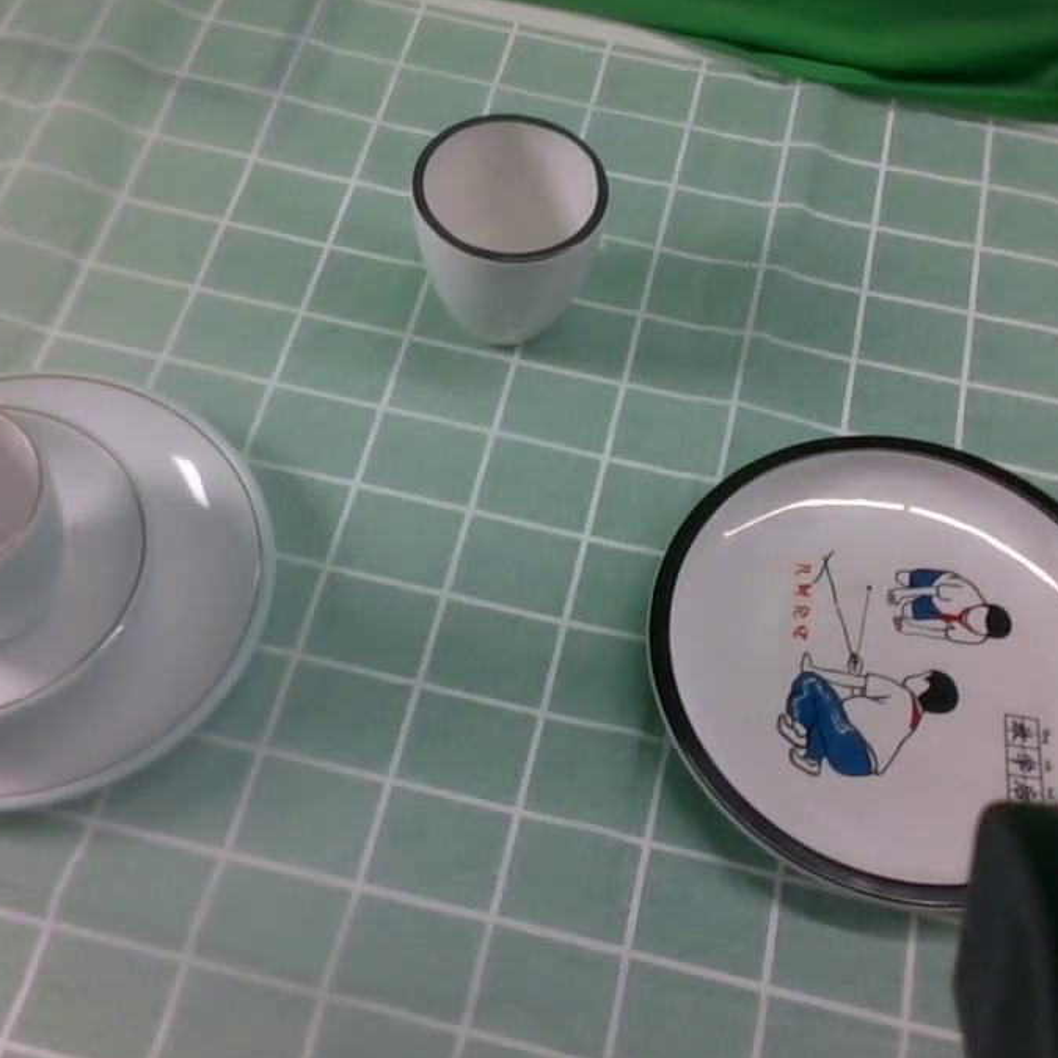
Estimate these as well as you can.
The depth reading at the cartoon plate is 54.8cm.
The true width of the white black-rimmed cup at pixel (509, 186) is 7.2cm.
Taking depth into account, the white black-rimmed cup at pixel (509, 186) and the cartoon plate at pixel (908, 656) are 24.9cm apart.
